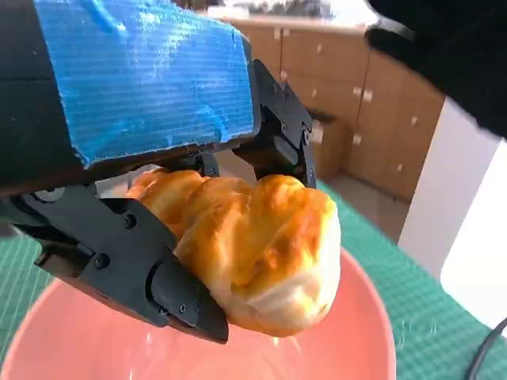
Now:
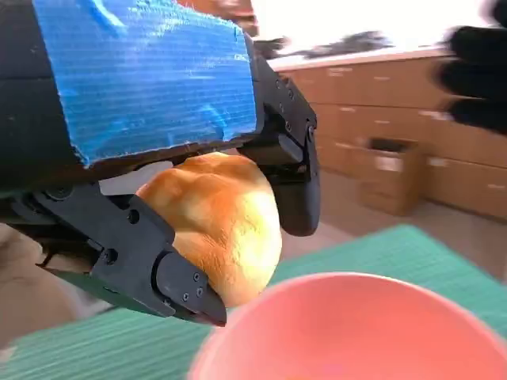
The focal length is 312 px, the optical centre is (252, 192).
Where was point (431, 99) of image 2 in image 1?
[362, 78]
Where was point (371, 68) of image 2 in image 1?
[313, 37]
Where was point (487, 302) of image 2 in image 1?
[373, 251]
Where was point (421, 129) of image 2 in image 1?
[348, 106]
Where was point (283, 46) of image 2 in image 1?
out of view
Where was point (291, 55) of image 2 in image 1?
[237, 7]
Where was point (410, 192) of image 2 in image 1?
[330, 164]
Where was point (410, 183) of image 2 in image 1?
[331, 155]
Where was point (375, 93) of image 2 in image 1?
[313, 62]
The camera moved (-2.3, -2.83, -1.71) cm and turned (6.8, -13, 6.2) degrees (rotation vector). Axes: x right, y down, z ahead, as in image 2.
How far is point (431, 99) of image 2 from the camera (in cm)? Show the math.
In image 1: (362, 78)
Lens distortion: small
Corrected for the turn = (362, 78) rotated by (-6.8, 13, -6.2) degrees = (431, 93)
Parallax in y = 93 - 99 = -6 px, too small to triangulate
Estimated depth ≈ 160.1 cm
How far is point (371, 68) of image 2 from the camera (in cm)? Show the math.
In image 1: (313, 37)
Lens distortion: small
Corrected for the turn = (313, 37) rotated by (-6.8, 13, -6.2) degrees = (370, 63)
Parallax in y = 63 - 68 = -5 px, too small to triangulate
Estimated depth ≈ 184.1 cm
